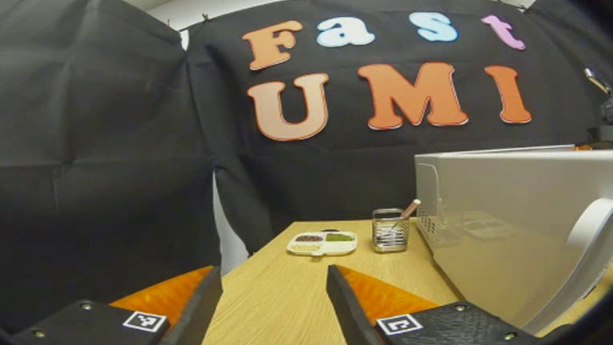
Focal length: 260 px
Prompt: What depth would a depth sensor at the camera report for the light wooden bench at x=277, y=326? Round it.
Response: 11 inches

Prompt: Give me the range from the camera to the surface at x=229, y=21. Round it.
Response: 44 inches

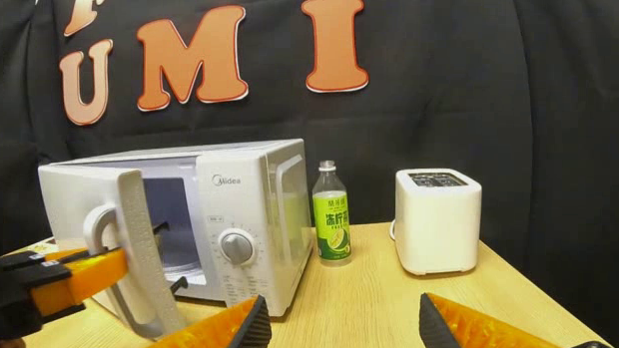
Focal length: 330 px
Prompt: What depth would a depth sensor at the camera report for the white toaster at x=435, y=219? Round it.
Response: 17 inches

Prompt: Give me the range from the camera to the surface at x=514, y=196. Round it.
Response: 29 inches

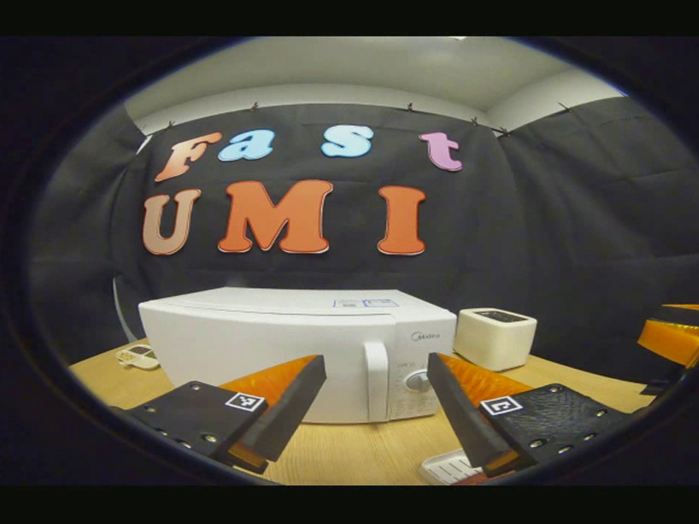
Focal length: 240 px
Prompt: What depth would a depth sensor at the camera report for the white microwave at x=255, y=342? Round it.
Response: 10 inches

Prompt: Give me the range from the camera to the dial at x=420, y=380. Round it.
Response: 10 inches

